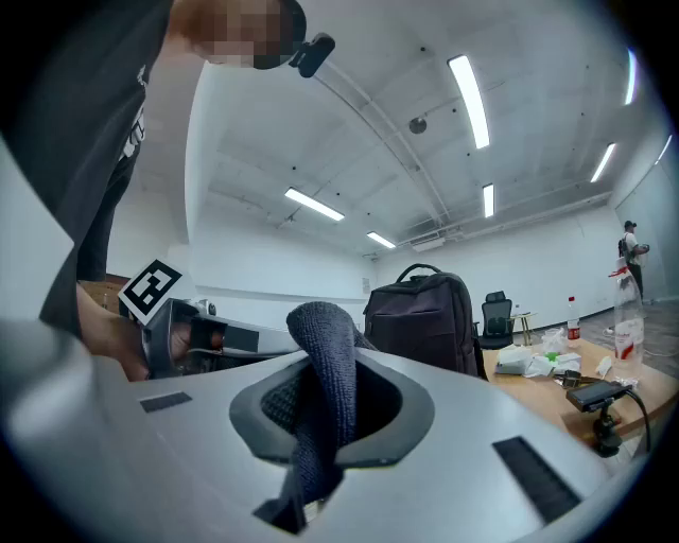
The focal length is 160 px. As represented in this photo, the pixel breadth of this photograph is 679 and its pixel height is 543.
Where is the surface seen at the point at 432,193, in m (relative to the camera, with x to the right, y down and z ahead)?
(2.225, -1.766, 3.195)

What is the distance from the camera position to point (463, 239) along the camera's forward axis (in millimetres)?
3784

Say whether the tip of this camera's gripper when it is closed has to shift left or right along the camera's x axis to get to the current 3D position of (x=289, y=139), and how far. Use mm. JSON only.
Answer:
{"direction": "left", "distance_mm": 727}

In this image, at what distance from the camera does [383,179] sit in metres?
2.93

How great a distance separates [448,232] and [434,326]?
4693 millimetres

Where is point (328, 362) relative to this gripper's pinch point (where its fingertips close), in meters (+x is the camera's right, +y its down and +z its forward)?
(0.003, -0.006, -0.031)

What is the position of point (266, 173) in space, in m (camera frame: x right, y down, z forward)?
(-1.265, -1.757, 2.539)

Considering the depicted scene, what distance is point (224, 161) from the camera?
210.5 centimetres

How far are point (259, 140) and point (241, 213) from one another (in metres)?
1.65

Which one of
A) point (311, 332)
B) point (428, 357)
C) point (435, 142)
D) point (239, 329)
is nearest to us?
point (311, 332)

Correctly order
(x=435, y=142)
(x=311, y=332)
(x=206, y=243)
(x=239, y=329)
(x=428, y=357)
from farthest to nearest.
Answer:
1. (x=206, y=243)
2. (x=435, y=142)
3. (x=428, y=357)
4. (x=239, y=329)
5. (x=311, y=332)

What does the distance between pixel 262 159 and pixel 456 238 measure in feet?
16.34

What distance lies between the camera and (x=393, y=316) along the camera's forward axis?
41.3 centimetres

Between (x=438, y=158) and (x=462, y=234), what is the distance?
223.6 centimetres

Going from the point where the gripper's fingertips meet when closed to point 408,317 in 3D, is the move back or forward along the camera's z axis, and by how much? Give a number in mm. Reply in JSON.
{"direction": "forward", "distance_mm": 271}

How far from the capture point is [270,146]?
6.894 feet

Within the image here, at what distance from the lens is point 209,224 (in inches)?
103.32

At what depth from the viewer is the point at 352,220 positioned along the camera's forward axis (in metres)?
4.07

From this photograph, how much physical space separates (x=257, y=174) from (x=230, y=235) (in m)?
1.33

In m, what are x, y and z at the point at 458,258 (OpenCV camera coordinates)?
(3.612, -0.336, 4.058)

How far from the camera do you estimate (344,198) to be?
3372 mm

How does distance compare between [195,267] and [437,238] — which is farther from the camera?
[437,238]

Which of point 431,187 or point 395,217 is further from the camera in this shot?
point 395,217

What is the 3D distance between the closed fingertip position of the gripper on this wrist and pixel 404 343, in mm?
331

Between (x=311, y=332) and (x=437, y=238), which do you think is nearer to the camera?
(x=311, y=332)

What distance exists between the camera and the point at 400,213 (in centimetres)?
389.1

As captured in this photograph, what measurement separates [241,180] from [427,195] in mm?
3834
